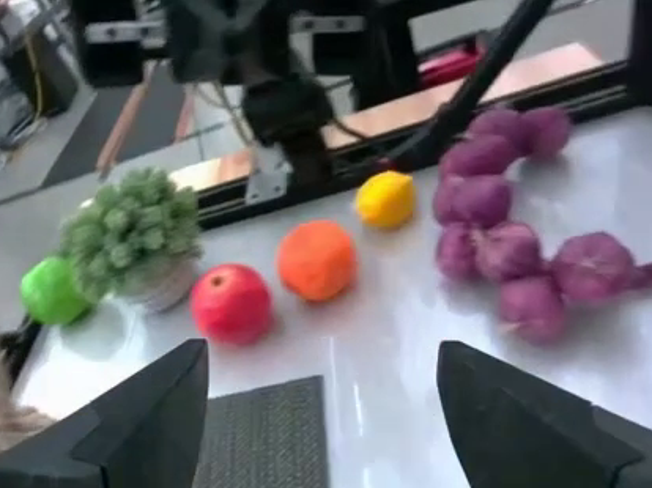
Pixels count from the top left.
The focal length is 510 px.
Along the approach axis only, how far from the fingertips to the orange? Reply in plain English.
Answer:
34.3cm or so.
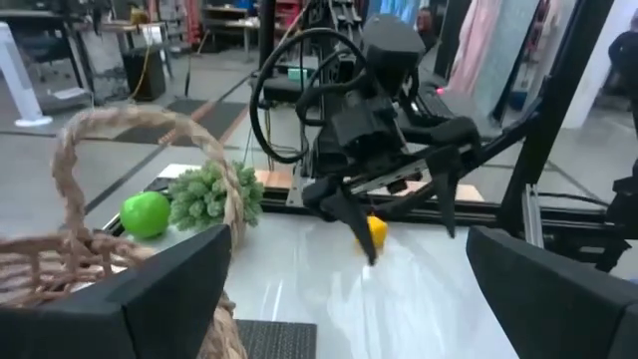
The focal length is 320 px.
Along the approach axis only, how far from the fingertips to the basket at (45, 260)? Reply in plain English.
Answer:
11.9cm or so.
